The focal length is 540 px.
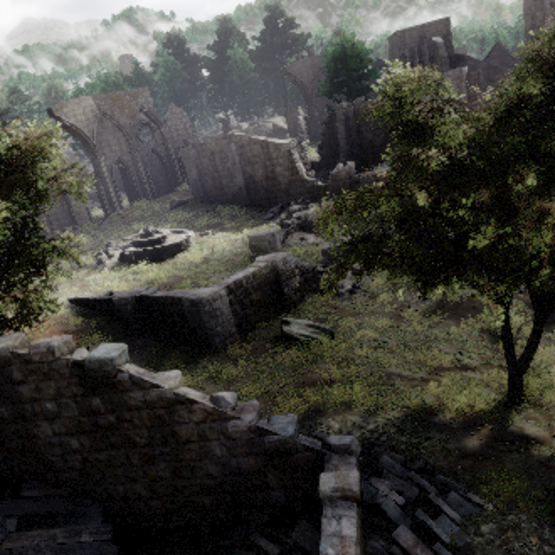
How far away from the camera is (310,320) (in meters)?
24.0

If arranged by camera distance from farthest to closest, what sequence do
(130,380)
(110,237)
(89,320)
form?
1. (110,237)
2. (89,320)
3. (130,380)

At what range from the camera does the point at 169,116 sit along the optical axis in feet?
175

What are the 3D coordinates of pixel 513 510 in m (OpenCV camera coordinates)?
(5.34, 5.33, 12.04)

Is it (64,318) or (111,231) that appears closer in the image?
(64,318)

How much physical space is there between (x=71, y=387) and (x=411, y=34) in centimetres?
6318

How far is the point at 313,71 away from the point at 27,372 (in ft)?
199

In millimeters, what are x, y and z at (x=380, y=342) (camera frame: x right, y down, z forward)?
(3964, 2603, 21096)

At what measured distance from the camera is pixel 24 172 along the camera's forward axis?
14.3m

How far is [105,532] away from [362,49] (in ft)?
160

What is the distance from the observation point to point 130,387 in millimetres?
11443

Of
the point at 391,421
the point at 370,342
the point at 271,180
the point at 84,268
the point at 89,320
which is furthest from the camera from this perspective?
the point at 271,180

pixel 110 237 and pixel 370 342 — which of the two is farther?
pixel 110 237

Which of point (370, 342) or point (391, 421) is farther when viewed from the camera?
point (370, 342)

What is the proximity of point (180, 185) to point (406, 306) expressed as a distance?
35612 millimetres

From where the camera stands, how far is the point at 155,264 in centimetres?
3291

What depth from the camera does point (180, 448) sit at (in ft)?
38.4

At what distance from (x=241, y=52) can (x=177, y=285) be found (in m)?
65.0

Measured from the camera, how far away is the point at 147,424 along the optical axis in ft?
38.2

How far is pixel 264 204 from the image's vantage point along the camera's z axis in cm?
4411

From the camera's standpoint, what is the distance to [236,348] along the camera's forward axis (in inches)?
849

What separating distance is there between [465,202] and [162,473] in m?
9.05

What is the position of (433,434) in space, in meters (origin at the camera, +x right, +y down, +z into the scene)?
(4.27, 4.41, 14.80)
